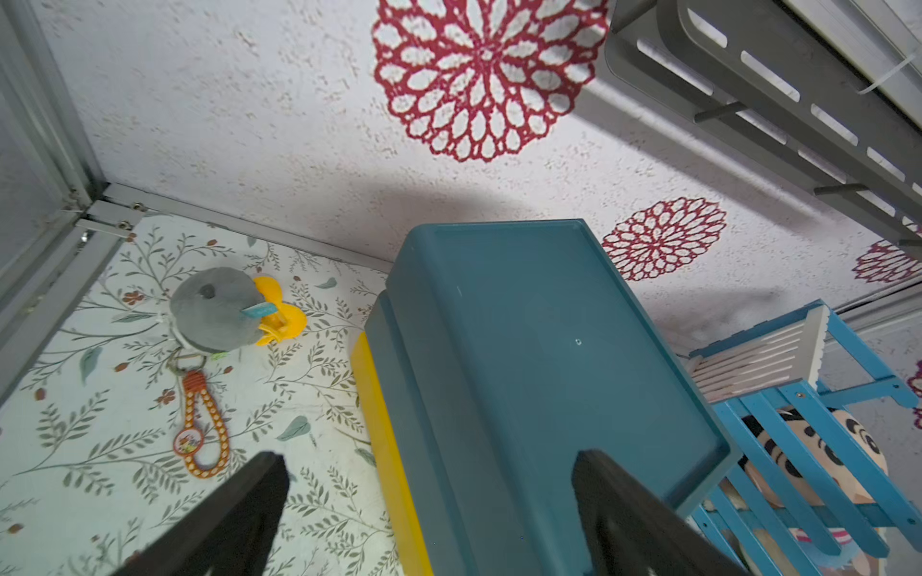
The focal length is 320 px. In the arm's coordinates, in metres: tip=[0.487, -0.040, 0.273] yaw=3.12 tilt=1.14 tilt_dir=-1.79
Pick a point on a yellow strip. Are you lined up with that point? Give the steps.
Yellow strip: at (408, 534)
Spot straight below the gripper: (324, 515)
Offset right in the picture ≈ 0.063 m
Offset up in the picture ≈ -0.015 m
Picture right, in the arm's axes = (cos(yaw), sin(yaw)) = (cos(3.12), sin(3.12)) = (-1.000, 0.022)
Picture up, in the arm's axes = (-sin(yaw), cos(yaw)) = (-0.022, -1.000)
Move = offset right × picture right + offset up × picture up = 0.063 × (-1.000, 0.022) + (-0.015) × (-0.022, -1.000) = (-0.063, 0.016) m
New position = tip + move = (0.487, -0.040) + (-0.063, 0.016) = (0.424, -0.024) m
Distance to move = √((-0.063)² + 0.016²) = 0.065 m
Lined up (within 0.02 m)? 0.065 ≥ 0.02, so no
